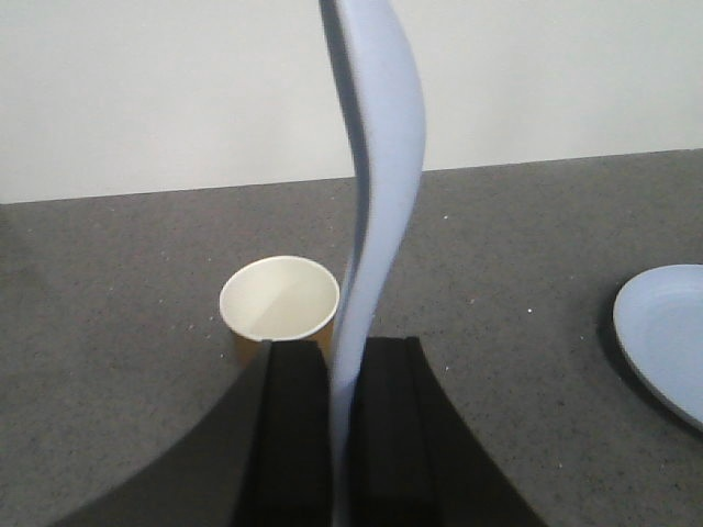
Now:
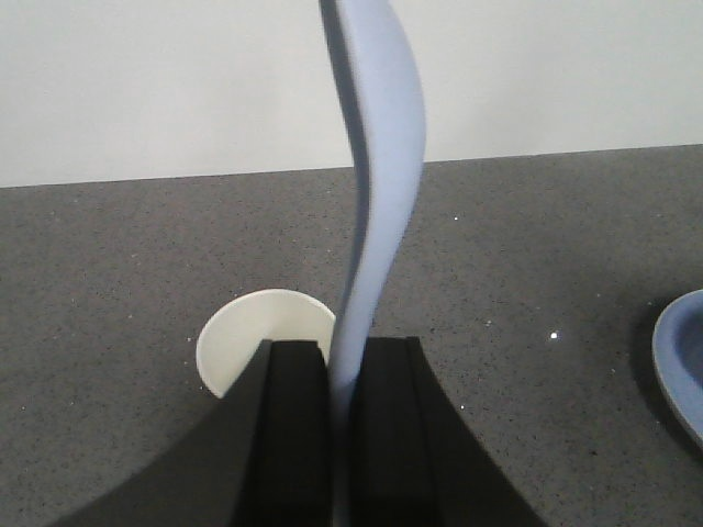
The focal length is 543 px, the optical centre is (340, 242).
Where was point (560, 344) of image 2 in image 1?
[535, 317]
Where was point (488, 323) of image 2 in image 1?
[471, 301]
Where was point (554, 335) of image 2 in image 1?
[530, 310]
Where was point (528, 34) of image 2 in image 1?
[504, 55]
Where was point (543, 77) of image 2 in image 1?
[520, 92]
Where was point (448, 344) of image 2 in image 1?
[436, 318]
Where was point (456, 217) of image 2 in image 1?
[446, 216]
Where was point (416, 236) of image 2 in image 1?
[410, 232]
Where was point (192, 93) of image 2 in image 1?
[213, 114]
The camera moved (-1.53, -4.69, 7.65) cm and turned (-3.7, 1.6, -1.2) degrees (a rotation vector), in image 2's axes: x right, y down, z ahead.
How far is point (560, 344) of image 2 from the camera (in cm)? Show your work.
Same point in image 1: (535, 317)
Lens distortion: small
Corrected for the turn = (535, 317) rotated by (3.7, -1.6, 1.2) degrees = (516, 285)
Parallax in y = 285 - 344 = -59 px
Pixels from centre = 285 - 242 = 43 px
Depth = (focal length × move down - pixels from centre × move ahead) / parallax = (543 × (-4.69) - 43 × 7.65) / (-59) = (-2546.67 - 328.95) / (-59) = -2875.62 / (-59) = 48.7 cm
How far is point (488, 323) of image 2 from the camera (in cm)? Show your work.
Same point in image 1: (471, 301)
Lens distortion: small
Corrected for the turn = (471, 301) rotated by (3.7, -1.6, 1.2) degrees = (454, 268)
Parallax in y = 268 - 323 = -55 px
Pixels from centre = 268 - 242 = 26 px
Depth = (focal length × move down - pixels from centre × move ahead) / parallax = (543 × (-4.69) - 26 × 7.65) / (-55) = (-2546.67 - 198.9) / (-55) = -2745.57 / (-55) = 49.9 cm
